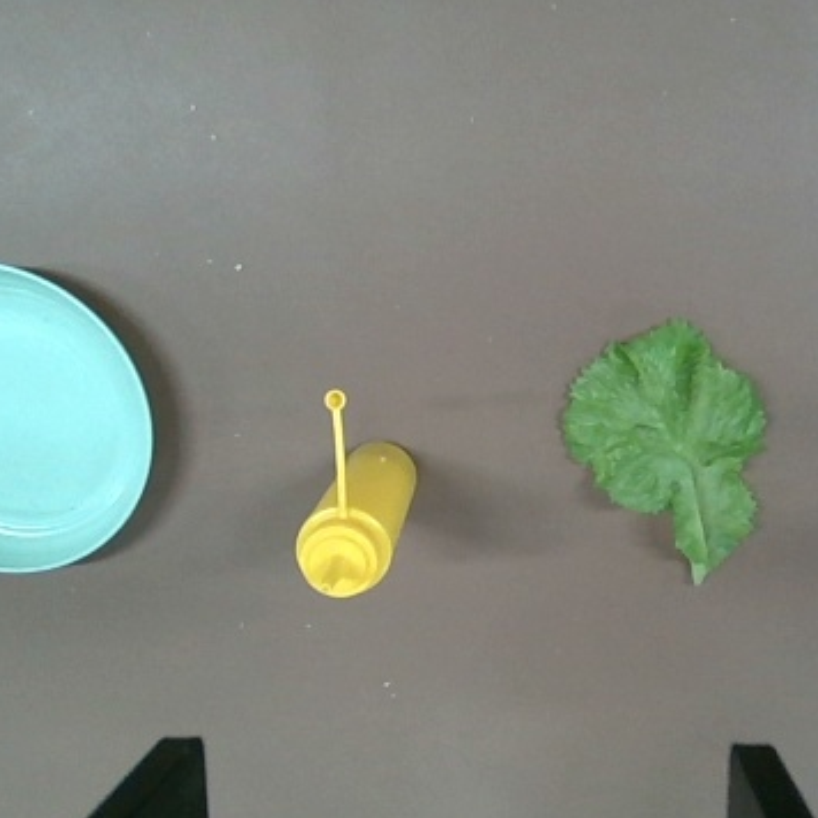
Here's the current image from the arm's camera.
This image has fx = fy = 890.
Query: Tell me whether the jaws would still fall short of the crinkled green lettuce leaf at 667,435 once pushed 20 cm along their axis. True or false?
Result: True.
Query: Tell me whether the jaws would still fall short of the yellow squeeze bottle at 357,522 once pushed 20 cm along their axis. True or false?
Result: True.
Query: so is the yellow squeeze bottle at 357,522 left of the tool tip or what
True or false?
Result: True.
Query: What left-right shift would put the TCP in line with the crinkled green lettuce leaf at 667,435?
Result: It comes to 9.8 cm right.
